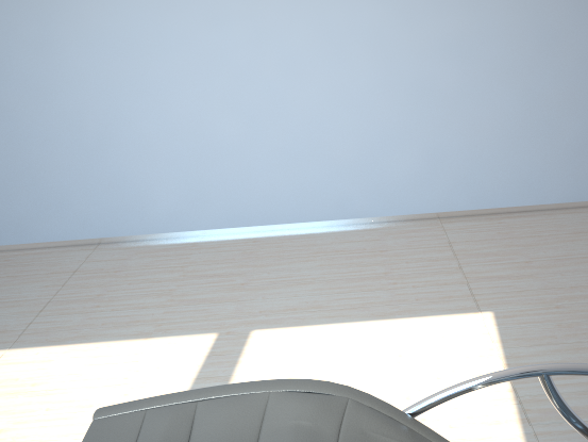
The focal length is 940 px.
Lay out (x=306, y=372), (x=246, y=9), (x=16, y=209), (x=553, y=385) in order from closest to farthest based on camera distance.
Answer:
(x=553, y=385)
(x=306, y=372)
(x=246, y=9)
(x=16, y=209)

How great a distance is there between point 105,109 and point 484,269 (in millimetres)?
2807

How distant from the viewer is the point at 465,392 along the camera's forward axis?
2.49 meters

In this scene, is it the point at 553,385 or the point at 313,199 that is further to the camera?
the point at 313,199

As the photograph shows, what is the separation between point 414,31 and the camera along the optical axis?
20.5 feet

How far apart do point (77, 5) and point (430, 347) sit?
11.4 feet

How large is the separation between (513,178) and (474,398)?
297cm

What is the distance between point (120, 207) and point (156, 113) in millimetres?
709

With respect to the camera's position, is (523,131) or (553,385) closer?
(553,385)

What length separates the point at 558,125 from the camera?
6386 mm

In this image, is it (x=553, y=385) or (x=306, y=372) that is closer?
(x=553, y=385)

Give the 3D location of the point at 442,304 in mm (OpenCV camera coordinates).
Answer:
(780, 434, 4916)

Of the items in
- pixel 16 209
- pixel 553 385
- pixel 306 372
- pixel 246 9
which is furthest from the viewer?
pixel 16 209

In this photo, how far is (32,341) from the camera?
4.97 meters

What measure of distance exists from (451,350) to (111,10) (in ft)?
11.2

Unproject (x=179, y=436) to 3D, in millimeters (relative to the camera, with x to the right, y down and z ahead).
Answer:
(-267, 503, 2270)

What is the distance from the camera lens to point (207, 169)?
258 inches

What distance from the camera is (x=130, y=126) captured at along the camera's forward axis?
6504 millimetres

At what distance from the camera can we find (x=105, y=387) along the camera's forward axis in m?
4.31

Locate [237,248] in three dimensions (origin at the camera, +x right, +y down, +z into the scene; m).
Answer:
(-0.37, 0.18, 6.29)

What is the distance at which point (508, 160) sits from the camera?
6.46 metres

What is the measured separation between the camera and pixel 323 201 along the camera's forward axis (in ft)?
21.6

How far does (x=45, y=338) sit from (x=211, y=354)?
982 mm
